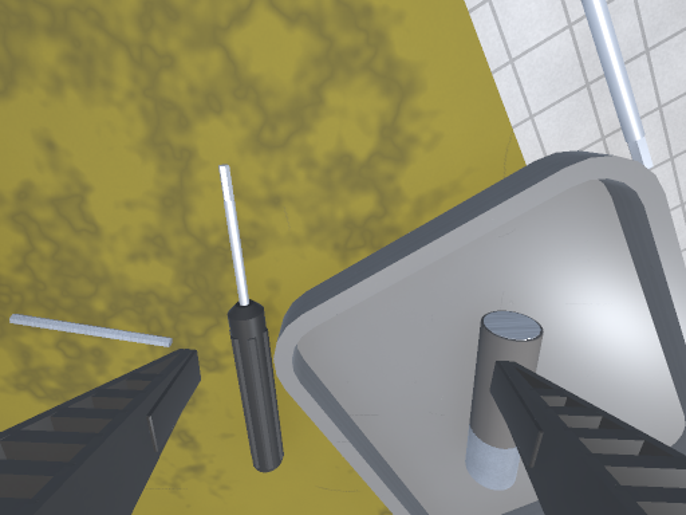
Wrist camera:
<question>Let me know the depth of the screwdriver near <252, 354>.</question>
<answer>11.5 cm, roughly.</answer>
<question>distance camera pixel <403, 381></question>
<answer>It's 13.2 cm away.</answer>
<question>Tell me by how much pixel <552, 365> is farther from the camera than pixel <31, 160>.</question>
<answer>2.6 cm behind.</answer>
